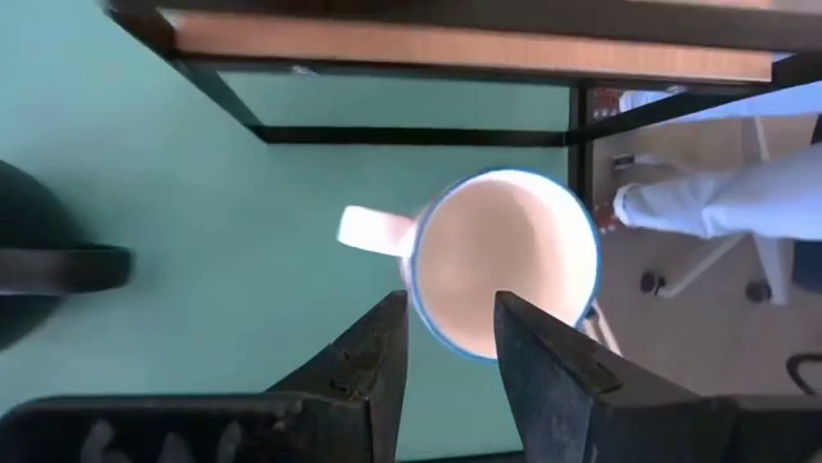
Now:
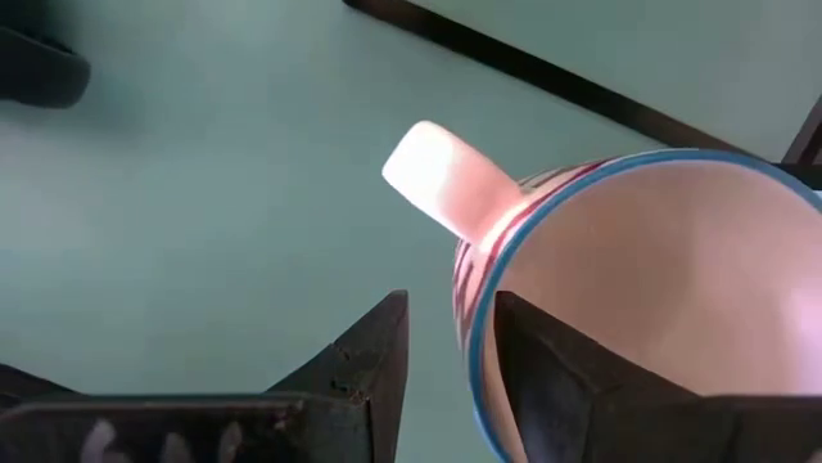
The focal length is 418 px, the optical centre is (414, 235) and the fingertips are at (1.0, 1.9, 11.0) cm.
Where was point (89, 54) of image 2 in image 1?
[122, 243]
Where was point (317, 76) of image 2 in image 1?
[268, 195]
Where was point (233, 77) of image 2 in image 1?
[218, 218]
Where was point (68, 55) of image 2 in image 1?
[114, 250]
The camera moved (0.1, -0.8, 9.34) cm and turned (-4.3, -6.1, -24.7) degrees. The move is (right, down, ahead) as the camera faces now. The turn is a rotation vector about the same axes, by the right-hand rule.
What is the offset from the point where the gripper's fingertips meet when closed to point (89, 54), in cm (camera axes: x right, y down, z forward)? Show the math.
Same point in image 1: (122, 243)
Lens distortion: small
With the camera's turn undone = (122, 243) rotated by (4.3, 6.1, 24.7) degrees = (208, 106)
Parallax in x = 208 − 89 = 119 px
Pixels from centre = 208 − 414 = -206 px
Depth = (focal length × move right − pixels from centre × move ahead) ÷ parallax = (418 × 0.1 − (-206) × 9.34) ÷ 119 = (41.8 − (-1924.04)) ÷ 119 = 1965.84 ÷ 119 = 16.5 cm
Right of the camera ≈ -13.1 cm
Down from the camera ≈ -7.2 cm
From the fingertips = (right, down, depth) − fingertips = (-13.1, -7.2, 16.5) − (1.0, 1.9, 11.0) = (-14.1, -9.1, 5.5) cm
Is that point where the fingertips would close? no
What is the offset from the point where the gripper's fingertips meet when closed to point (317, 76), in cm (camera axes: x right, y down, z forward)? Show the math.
Same point in image 1: (268, 195)
Lens distortion: small
With the camera's turn undone = (268, 195) rotated by (4.3, 6.1, 24.7) degrees = (349, 118)
Parallax in y = 118 − 76 = 42 px
Pixels from centre = 118 − 235 = -117 px
Depth = (focal length × move down − pixels from centre × move ahead) ÷ parallax = (418 × (-0.8) − (-117) × 9.34) ÷ 42 = (-334.4 − (-1092.78)) ÷ 42 = 758.38 ÷ 42 = 18.1 cm
Right of the camera = (x − centre x) × depth ÷ focal length = (317 − 414) × 18.1 ÷ 418 = -4.2 cm
Down from the camera = (y − centre y) × depth ÷ focal length = (76 − 235) × 18.1 ÷ 418 = -6.9 cm
From the fingertips = (right, down, depth) − fingertips = (-4.2, -6.9, 18.1) − (1.0, 1.9, 11.0) = (-5.2, -8.8, 7.1) cm
Is that point where the fingertips would close? no
